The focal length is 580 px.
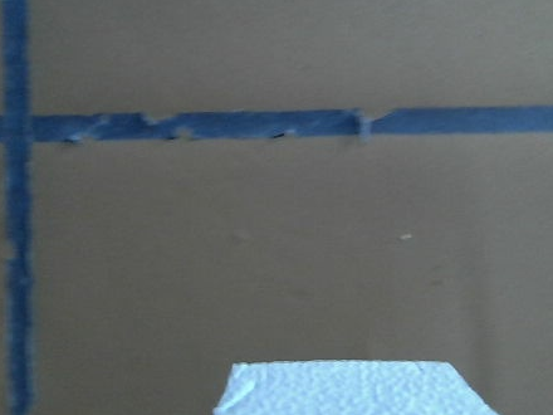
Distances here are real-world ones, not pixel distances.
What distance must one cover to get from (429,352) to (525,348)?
0.123ft

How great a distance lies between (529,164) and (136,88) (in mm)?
157

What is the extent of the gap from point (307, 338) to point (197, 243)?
0.184 ft

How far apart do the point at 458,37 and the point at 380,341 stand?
0.12m

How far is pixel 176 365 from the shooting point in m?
0.23

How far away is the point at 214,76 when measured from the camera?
22.9 centimetres

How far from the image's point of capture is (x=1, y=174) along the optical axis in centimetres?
23.0

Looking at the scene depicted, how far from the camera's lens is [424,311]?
0.735ft

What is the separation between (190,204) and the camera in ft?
0.75

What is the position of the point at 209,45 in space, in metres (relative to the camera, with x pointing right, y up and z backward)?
(-0.027, 0.064, -0.230)

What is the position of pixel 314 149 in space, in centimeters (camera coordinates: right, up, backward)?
(1.5, 2.3, -22.7)

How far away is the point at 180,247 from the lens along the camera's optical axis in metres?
0.23

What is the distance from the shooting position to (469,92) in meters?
0.23

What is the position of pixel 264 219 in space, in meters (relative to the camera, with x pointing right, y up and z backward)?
(-0.005, -0.005, -0.227)

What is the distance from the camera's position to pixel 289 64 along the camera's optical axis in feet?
0.75

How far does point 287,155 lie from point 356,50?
1.95 inches

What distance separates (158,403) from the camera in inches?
8.93
